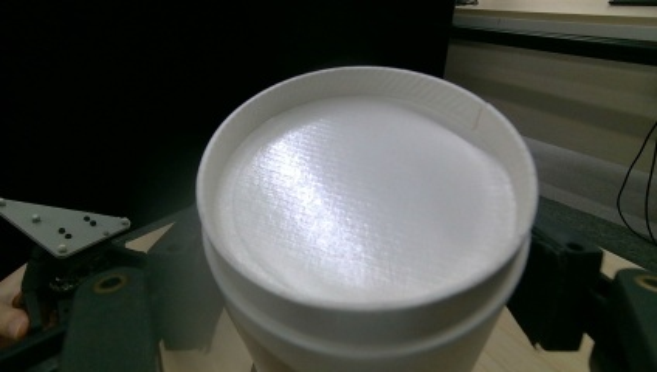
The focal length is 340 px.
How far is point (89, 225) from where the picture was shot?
0.914 feet

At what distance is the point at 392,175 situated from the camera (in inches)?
3.24

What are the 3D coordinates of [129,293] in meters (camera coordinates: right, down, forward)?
(-0.037, 0.020, 0.062)

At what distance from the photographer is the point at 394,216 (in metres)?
0.08

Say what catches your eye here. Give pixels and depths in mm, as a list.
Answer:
- top cup (364,202): 78 mm

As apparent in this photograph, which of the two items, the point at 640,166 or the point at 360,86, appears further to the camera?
the point at 640,166

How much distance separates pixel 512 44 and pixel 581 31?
15.71 inches

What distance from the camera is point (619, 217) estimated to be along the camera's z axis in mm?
1398

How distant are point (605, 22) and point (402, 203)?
150.8cm

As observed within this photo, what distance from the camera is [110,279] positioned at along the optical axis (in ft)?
0.21

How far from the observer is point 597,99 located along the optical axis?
4.135ft

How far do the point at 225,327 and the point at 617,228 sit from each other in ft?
5.42

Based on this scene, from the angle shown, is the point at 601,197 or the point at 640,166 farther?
the point at 601,197

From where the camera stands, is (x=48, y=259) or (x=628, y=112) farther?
(x=628, y=112)

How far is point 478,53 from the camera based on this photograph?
1.46 m

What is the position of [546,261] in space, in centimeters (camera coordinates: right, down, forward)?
(4.8, 1.7, 7.4)

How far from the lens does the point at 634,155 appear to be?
1.26m
